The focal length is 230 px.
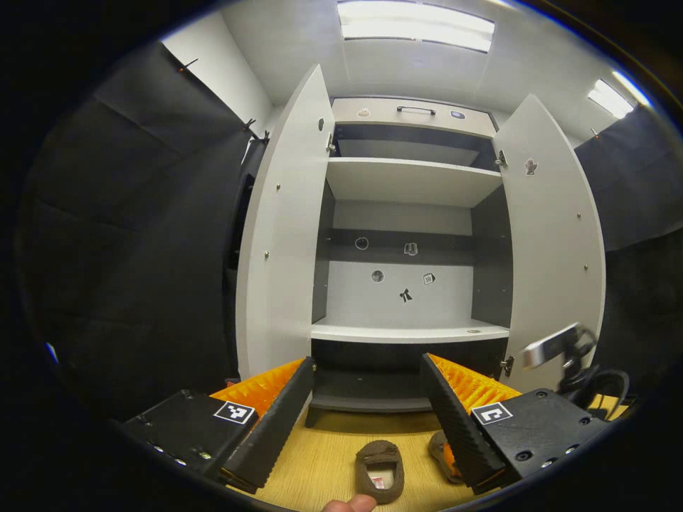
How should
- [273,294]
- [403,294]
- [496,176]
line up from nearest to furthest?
[273,294]
[496,176]
[403,294]

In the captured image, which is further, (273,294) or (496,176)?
(496,176)

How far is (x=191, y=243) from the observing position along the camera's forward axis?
847 millimetres

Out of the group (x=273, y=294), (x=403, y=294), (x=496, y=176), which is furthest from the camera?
(x=403, y=294)

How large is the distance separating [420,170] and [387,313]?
0.53 metres

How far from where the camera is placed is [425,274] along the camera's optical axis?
0.73m

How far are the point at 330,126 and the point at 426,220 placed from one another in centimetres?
48.4

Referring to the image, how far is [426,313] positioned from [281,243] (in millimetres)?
591

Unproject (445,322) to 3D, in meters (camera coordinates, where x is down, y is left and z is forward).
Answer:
(0.266, -0.355, 0.703)

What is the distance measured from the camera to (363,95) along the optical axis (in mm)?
667

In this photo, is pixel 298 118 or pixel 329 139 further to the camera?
pixel 329 139

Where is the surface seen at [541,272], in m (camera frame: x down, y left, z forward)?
(0.041, -0.431, 0.352)

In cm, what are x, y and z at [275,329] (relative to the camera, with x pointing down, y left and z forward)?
(11.8, 9.7, 30.1)

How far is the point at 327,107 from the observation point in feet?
1.67

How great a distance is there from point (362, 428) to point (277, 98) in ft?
9.54

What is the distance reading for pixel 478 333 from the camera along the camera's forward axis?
0.43 meters

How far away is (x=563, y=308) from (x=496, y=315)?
262 mm

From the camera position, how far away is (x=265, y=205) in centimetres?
26.8

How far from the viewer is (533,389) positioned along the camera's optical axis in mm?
273

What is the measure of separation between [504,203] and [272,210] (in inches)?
24.55

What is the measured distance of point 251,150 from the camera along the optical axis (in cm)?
135.1

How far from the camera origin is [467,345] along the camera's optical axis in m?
0.63
